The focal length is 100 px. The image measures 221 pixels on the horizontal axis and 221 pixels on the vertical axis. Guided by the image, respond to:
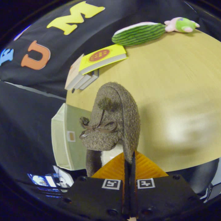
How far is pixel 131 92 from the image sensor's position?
0.380m

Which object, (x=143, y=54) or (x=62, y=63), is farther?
(x=62, y=63)

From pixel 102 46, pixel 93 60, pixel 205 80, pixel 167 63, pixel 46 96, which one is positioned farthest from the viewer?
pixel 46 96

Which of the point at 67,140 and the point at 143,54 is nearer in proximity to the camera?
the point at 67,140

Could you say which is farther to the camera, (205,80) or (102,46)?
(102,46)

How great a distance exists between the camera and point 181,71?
25.1cm

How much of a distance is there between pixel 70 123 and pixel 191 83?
1.430 ft

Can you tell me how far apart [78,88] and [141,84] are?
0.410 meters

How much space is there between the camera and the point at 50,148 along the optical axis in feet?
3.118

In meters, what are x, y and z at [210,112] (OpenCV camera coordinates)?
(0.274, 0.003, 0.178)

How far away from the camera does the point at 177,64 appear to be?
264mm

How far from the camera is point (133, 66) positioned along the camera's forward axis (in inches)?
15.71

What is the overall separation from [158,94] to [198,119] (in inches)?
6.41

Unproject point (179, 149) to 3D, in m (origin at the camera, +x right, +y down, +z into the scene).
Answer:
(0.200, 0.137, 0.228)

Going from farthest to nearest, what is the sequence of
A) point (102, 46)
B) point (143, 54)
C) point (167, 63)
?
point (102, 46), point (143, 54), point (167, 63)

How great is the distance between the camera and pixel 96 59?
1.547 feet

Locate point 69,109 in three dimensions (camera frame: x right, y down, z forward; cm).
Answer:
(-16.0, -0.5, 36.9)

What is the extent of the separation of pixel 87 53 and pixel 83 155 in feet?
2.369

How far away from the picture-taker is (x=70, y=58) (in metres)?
0.624

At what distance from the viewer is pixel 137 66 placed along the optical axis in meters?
0.383

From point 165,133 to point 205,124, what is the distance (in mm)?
134

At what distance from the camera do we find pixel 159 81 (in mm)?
306

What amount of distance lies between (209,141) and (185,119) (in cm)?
11.6
